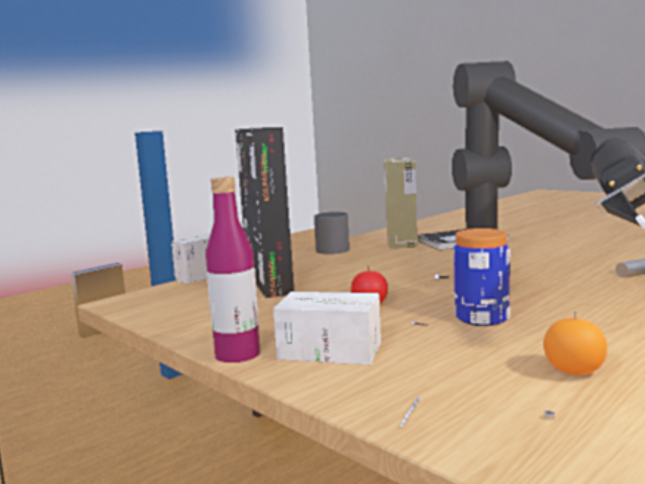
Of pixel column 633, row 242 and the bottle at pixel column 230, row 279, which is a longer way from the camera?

pixel column 633, row 242

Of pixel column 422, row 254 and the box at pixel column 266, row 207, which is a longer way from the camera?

pixel column 422, row 254

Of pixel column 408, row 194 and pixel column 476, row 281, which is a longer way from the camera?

pixel column 408, row 194

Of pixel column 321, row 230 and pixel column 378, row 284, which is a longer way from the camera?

pixel column 321, row 230

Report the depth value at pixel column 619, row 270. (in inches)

40.8

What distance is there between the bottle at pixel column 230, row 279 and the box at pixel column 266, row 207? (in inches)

11.1

